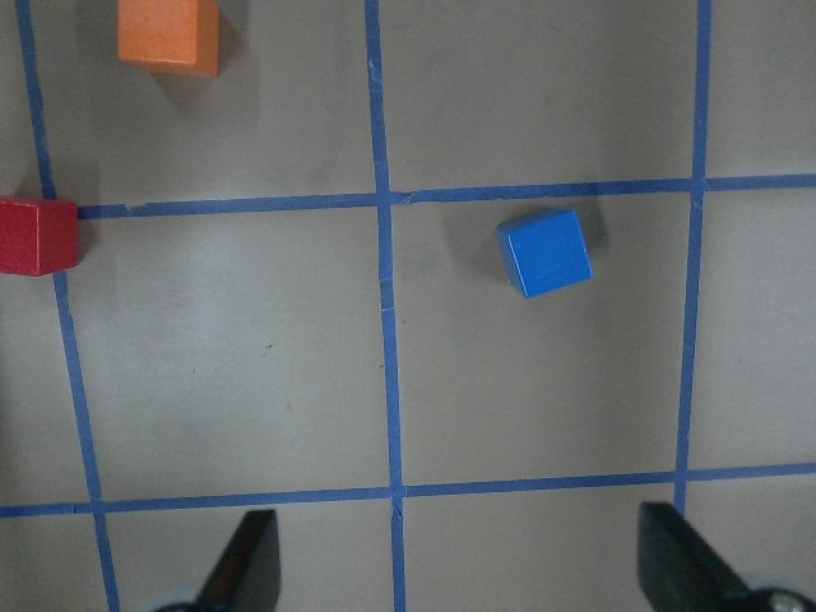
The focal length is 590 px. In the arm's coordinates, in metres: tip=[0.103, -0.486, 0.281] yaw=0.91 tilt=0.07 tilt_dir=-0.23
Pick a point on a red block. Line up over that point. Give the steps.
Red block: at (38, 228)
Where the gripper would land: (417, 316)
Offset right in the image ≈ -0.251 m
Offset up in the image ≈ 0.076 m
Image right, in the arm's axes = (cos(yaw), sin(yaw)) = (cos(0.91), sin(0.91)) = (0.614, 0.790)
Image up, in the arm's axes = (-sin(yaw), cos(yaw)) = (-0.790, 0.614)
Move = offset right × image right + offset up × image up = -0.251 × (0.614, 0.790) + 0.076 × (-0.790, 0.614) = (-0.214, -0.152) m
Goal = tip + move = (0.103, -0.486) + (-0.214, -0.152) = (-0.111, -0.638) m
Distance to move = √((-0.214)² + (-0.152)²) = 0.262 m
Lined up before moving (within 0.02 m)? 0.262 ≥ 0.02, so no
